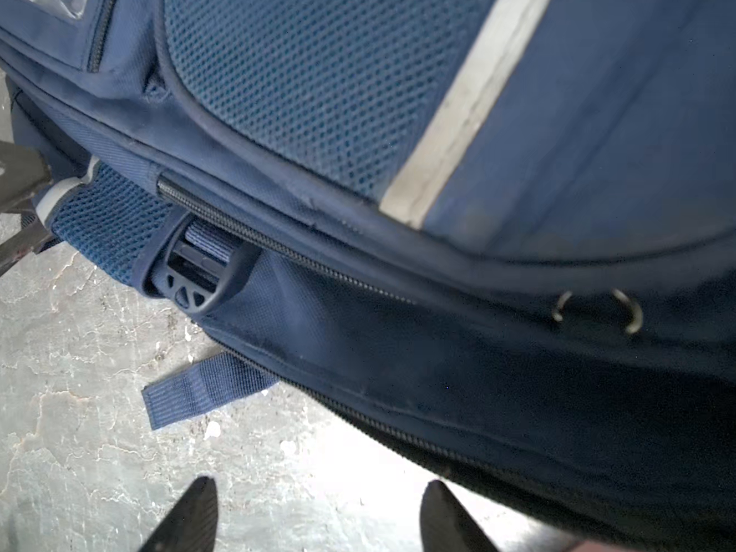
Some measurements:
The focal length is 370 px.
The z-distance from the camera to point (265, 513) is 18.2 centimetres.
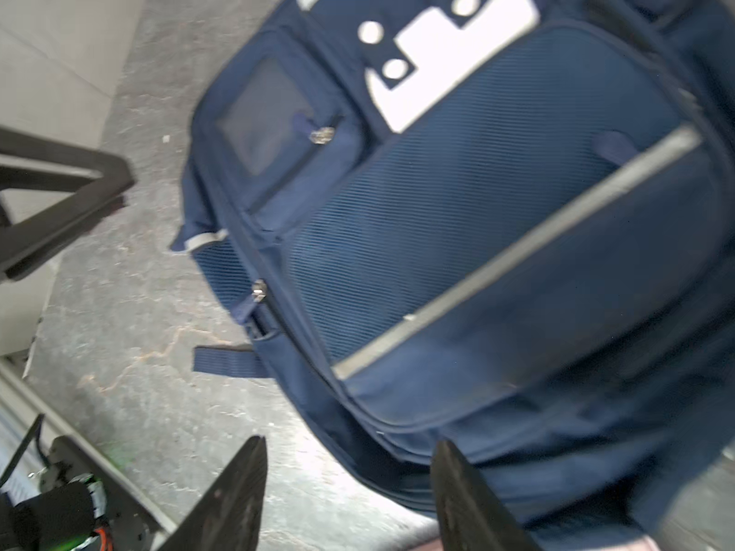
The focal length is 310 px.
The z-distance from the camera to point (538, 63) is 19.1 centimetres.
